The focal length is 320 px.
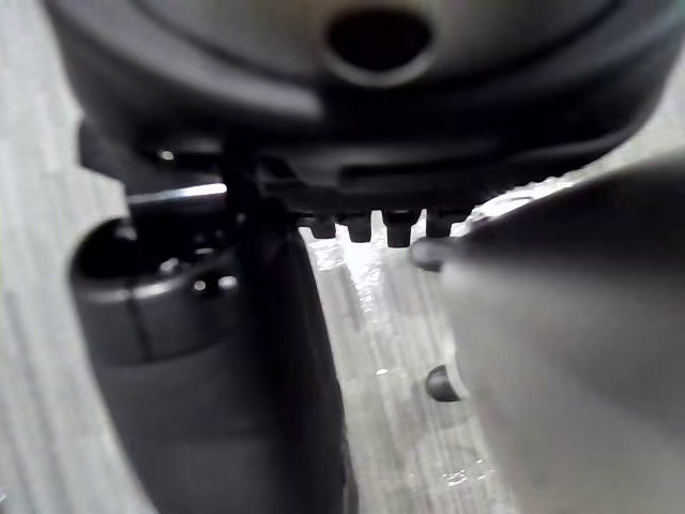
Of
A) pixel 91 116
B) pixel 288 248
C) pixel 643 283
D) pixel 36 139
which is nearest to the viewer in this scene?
pixel 91 116

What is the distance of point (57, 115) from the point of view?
605 millimetres

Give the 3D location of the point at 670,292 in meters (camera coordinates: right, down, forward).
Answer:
(0.092, 0.009, 0.092)

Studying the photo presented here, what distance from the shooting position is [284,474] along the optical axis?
0.063 m

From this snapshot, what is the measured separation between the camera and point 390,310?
63.7cm

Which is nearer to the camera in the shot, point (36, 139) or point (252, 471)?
point (252, 471)

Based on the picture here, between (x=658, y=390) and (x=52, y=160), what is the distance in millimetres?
871

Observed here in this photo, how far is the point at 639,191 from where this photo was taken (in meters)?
0.109

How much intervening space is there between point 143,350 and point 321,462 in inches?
1.77

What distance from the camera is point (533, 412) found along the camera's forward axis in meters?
0.130

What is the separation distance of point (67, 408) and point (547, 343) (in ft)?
2.988

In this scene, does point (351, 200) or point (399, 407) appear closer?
point (351, 200)

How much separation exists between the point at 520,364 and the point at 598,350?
0.111 feet

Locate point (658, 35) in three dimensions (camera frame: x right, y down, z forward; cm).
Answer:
(4.5, -3.3, 4.5)

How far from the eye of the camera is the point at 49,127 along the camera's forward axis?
0.607 meters

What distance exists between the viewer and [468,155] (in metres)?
0.056

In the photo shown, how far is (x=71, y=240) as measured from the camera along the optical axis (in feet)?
2.083

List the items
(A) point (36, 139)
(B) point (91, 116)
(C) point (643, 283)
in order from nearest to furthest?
(B) point (91, 116) < (C) point (643, 283) < (A) point (36, 139)

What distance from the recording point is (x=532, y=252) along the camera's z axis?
0.132 meters

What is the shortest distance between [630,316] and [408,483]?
0.750 m

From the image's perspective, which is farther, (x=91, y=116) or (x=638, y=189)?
(x=638, y=189)

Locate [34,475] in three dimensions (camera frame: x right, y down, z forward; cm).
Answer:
(-70.2, 47.7, 69.7)

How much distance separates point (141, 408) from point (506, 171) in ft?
0.246
